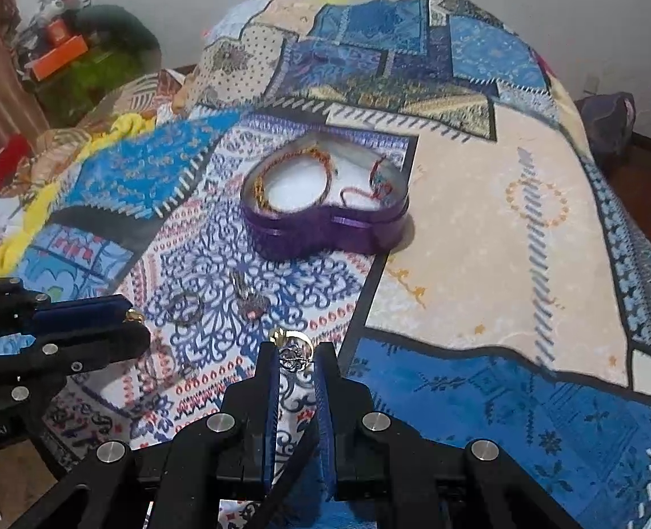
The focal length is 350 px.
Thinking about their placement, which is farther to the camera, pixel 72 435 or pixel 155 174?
pixel 155 174

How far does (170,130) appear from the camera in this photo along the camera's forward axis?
1.150 feet

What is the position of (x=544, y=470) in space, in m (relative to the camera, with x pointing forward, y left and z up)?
(0.103, -0.091, -0.081)

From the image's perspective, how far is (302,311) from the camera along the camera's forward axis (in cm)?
18.0

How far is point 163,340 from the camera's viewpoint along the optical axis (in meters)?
0.178

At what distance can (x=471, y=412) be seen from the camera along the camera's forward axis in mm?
128

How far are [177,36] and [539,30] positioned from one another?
1.688 metres

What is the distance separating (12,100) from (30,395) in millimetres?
2022

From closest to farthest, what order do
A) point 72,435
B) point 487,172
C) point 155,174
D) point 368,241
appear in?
point 72,435, point 368,241, point 487,172, point 155,174

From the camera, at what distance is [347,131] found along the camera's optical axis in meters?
0.295

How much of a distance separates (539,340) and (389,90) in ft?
0.907

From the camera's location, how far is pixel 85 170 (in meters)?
0.342

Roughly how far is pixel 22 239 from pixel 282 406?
554 millimetres

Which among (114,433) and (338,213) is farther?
(338,213)

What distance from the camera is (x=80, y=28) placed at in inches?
41.29

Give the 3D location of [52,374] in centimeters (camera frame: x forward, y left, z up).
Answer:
(9.5, 9.7, -4.0)

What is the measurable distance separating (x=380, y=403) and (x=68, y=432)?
0.155 m

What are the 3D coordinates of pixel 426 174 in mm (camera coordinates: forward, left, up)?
(258, -79, 68)

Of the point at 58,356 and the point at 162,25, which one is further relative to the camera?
the point at 162,25

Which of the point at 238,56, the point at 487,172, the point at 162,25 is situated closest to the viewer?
the point at 487,172

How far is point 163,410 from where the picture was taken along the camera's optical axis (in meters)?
0.148

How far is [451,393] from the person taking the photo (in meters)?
0.137

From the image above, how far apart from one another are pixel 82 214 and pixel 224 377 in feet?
0.704
